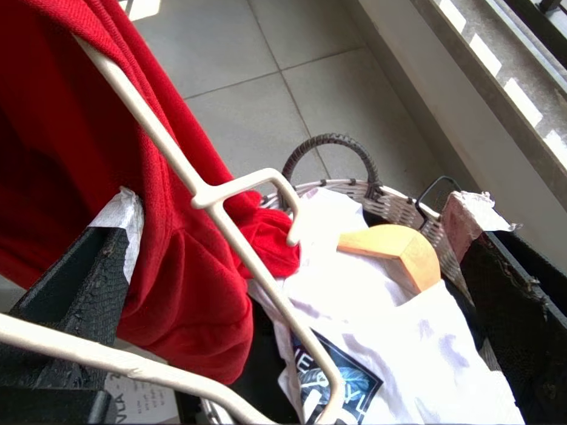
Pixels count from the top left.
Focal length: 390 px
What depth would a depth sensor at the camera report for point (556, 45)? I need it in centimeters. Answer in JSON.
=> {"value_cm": 63.8}
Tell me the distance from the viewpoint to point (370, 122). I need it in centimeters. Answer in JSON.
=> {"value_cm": 101.8}
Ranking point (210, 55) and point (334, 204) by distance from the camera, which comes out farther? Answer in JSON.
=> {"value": "point (210, 55)"}
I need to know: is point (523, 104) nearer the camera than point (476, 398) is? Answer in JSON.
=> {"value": false}
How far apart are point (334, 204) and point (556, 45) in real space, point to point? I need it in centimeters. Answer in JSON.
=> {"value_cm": 46.1}
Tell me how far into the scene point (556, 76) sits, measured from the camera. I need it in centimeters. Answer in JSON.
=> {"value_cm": 65.8}
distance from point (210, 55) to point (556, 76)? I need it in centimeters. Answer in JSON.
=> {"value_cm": 85.0}
